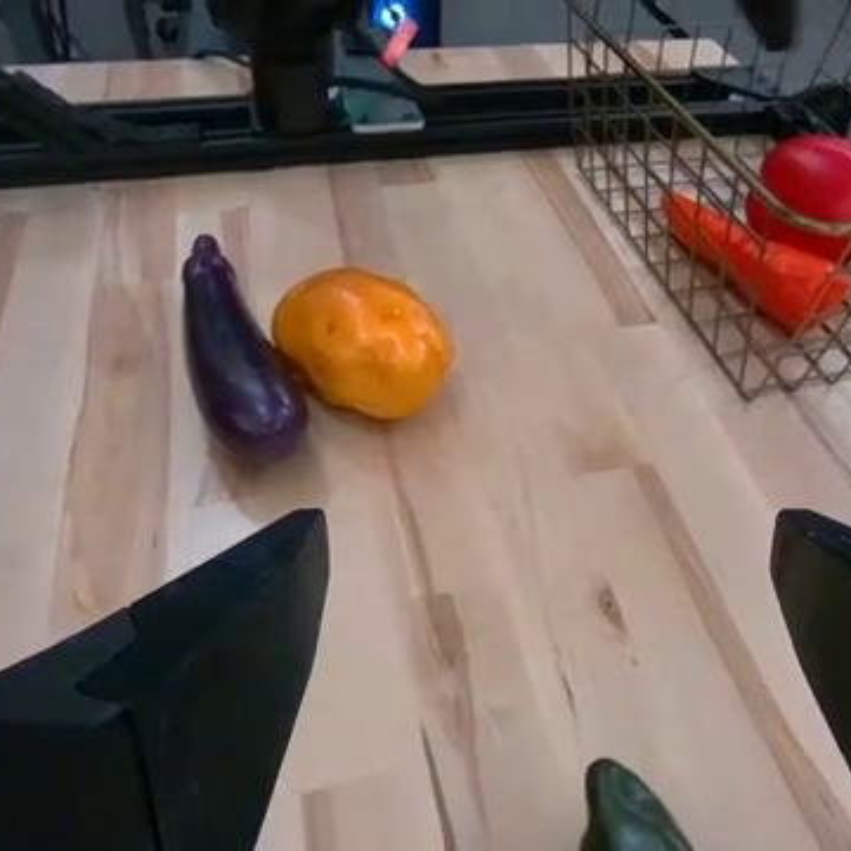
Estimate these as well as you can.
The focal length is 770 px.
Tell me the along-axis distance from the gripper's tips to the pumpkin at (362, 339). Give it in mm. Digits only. 234
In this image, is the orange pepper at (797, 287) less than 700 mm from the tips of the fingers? yes
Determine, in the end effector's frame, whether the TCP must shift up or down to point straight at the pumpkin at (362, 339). down
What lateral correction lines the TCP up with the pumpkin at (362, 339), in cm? 7.0 left
